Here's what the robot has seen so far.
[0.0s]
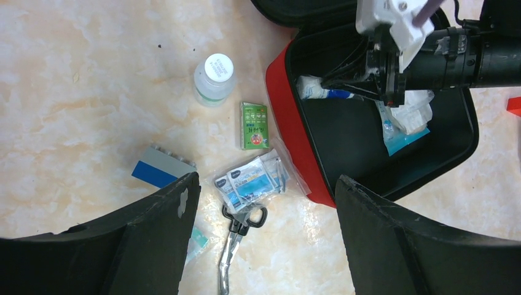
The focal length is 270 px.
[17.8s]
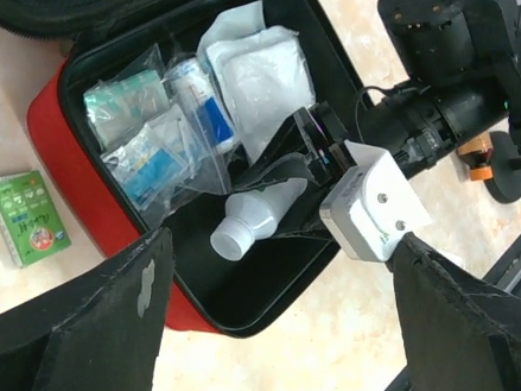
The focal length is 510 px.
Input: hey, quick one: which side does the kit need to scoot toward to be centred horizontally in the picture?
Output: Right.
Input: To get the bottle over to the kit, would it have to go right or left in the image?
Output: Left.
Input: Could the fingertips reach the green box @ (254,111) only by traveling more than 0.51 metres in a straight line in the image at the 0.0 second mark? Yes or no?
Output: No.
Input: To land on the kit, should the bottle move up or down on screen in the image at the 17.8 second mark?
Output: Up.
